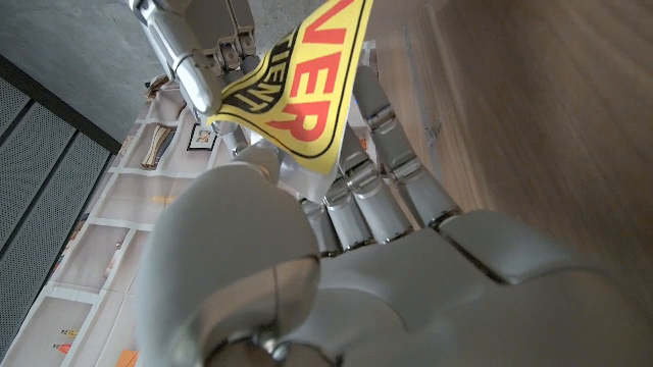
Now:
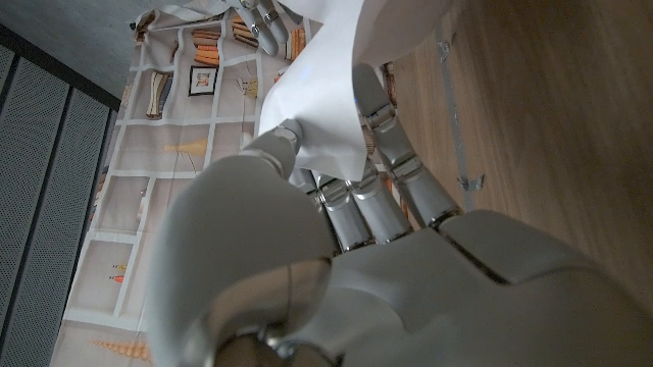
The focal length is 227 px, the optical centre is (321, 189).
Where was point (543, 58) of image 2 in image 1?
[531, 165]
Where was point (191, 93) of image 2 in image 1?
[190, 147]
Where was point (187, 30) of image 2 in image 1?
hidden
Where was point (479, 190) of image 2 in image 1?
hidden
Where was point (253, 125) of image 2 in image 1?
hidden
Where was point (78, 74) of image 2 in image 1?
[87, 120]
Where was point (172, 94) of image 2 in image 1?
[172, 147]
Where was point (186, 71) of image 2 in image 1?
[188, 128]
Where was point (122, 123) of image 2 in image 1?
[115, 171]
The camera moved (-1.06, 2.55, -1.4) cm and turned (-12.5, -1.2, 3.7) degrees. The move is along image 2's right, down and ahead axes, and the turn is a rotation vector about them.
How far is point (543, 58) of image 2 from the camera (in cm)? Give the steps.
Match in image 1: (531, 165)
Lens distortion: small, but non-square pixels can throw off triangulation
Depth by eye ≈ 14.7 cm
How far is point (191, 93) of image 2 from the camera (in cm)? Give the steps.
Match in image 1: (190, 147)
Lens distortion: small, but non-square pixels can throw off triangulation
Depth by eye ≈ 71.1 cm
